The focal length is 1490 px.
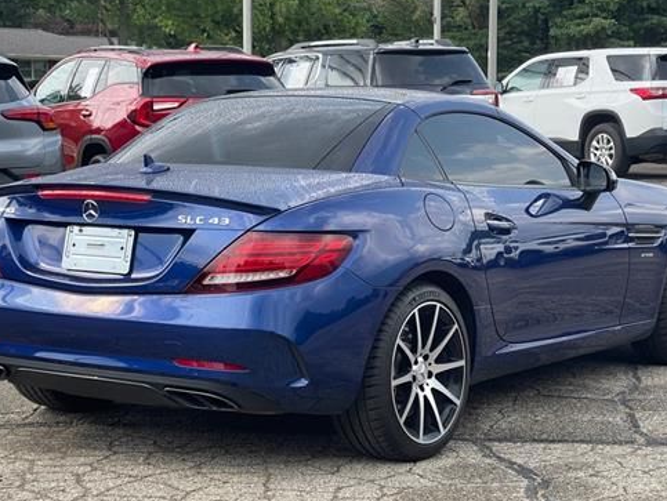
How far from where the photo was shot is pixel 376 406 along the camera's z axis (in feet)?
17.6

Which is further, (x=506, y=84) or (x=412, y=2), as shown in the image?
(x=412, y=2)

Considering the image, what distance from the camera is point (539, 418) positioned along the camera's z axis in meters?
6.27

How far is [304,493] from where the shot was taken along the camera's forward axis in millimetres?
5186

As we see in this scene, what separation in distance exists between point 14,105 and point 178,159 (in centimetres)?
574

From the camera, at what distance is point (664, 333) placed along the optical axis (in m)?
7.20

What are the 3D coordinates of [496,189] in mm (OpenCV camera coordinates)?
(678, -253, 6199)

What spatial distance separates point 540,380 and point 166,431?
1933 millimetres

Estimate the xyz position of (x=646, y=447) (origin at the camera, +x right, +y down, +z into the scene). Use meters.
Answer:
(1.21, 0.76, 5.75)

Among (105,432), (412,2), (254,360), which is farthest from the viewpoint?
(412,2)

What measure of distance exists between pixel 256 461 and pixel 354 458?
0.37 m

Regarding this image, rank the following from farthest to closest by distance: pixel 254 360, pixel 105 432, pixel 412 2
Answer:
pixel 412 2
pixel 105 432
pixel 254 360

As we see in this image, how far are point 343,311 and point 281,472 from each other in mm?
692

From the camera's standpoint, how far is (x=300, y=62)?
18797mm

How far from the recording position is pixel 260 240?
5.14 m

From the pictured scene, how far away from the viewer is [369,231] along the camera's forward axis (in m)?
5.37

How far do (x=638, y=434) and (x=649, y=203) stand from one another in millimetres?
1547

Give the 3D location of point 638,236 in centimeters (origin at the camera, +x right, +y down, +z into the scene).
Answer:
(142, -6, 694)

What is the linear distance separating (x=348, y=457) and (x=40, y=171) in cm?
631

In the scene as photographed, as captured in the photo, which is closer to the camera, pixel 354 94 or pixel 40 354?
pixel 40 354

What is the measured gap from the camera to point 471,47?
65891 mm

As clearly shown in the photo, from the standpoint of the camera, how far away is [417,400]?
557cm

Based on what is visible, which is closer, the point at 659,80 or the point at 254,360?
the point at 254,360
